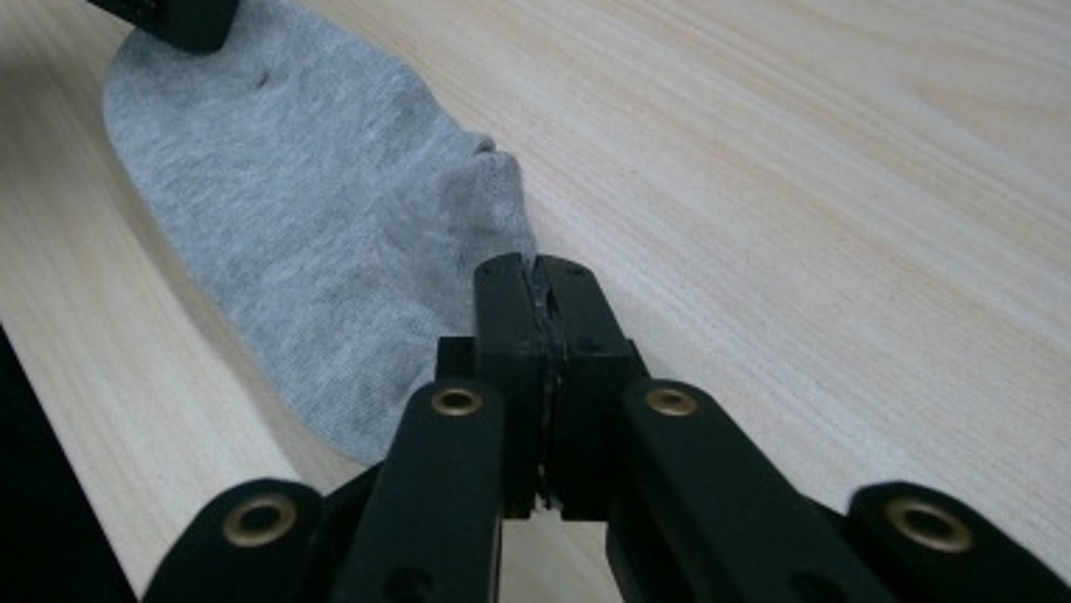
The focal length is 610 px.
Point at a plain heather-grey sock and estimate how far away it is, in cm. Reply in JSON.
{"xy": [335, 203], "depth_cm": 17.3}
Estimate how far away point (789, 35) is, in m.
0.195
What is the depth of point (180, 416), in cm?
15.5
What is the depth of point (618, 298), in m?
0.157
